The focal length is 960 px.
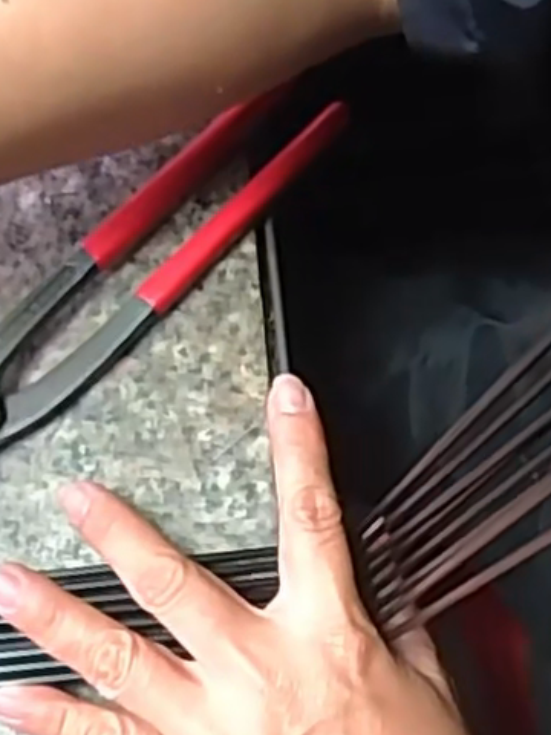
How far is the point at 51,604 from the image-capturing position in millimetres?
279

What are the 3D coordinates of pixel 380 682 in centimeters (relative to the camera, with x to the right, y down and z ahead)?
(2.9, 8.6, 26.1)

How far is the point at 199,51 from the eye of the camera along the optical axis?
26.6cm

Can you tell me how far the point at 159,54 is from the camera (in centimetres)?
26.3

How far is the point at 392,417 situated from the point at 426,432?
1.8cm

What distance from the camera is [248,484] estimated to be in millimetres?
316

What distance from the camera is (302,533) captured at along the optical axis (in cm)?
27.9

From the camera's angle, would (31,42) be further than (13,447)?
No

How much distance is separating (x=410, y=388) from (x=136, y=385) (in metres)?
0.179

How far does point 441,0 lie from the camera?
261 millimetres

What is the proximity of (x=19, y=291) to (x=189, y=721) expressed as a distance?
0.537 ft

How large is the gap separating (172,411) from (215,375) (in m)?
0.019

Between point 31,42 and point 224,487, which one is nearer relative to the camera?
point 31,42

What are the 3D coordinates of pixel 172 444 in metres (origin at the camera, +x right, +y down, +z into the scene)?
(-0.034, 0.026, 0.322)

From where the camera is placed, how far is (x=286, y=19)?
0.884ft

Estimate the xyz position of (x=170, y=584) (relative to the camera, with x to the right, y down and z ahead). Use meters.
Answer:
(-0.029, 0.061, 0.272)

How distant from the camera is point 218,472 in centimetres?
31.8

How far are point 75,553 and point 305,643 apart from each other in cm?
8.6

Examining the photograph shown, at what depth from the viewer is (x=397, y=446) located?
47.0 centimetres

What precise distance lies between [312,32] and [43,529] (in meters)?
0.174

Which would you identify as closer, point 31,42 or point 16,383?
point 31,42
